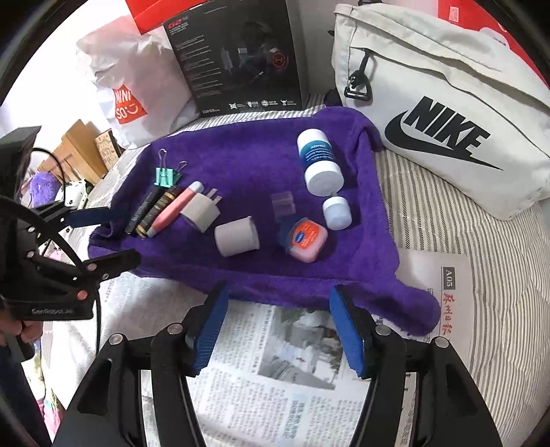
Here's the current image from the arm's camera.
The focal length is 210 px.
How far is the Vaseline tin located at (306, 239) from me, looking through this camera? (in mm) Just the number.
164
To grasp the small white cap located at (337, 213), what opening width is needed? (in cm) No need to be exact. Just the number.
2
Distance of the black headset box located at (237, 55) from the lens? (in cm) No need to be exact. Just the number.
24
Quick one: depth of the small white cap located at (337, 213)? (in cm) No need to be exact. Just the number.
17
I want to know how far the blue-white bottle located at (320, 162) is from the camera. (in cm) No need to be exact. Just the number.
18
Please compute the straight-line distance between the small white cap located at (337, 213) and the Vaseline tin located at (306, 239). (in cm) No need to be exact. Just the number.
3
